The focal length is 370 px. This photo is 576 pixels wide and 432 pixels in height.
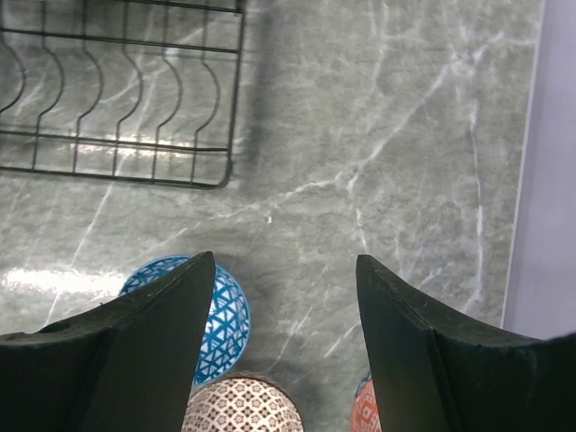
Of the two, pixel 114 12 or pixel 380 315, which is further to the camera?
pixel 114 12

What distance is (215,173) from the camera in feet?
1.201

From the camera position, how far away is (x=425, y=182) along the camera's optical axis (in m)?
0.378

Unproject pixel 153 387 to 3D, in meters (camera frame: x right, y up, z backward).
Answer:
(-0.032, -0.041, -0.089)

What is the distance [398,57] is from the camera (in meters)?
0.367

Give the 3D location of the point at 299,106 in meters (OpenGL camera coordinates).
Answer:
(0.012, 0.109, -0.366)

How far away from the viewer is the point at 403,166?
37.6cm

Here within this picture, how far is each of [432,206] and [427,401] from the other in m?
0.341

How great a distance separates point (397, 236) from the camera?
15.02 inches

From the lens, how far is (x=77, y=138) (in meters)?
0.352

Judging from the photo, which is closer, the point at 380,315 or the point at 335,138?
the point at 380,315

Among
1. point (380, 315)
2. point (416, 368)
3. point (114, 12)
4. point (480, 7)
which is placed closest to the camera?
point (416, 368)

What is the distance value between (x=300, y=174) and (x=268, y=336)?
17.1cm

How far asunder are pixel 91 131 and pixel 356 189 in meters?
0.265

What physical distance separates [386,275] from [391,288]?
0.040ft

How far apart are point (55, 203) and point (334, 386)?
339mm

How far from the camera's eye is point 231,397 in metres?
0.328

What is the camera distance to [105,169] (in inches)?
14.24

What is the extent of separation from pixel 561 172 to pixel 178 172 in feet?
1.232

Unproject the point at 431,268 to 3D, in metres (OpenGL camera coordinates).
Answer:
(0.151, -0.056, -0.386)

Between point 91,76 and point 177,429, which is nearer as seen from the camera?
point 177,429

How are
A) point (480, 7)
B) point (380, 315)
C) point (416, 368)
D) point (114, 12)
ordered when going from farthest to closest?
1. point (480, 7)
2. point (114, 12)
3. point (380, 315)
4. point (416, 368)

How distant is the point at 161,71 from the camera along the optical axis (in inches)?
13.96
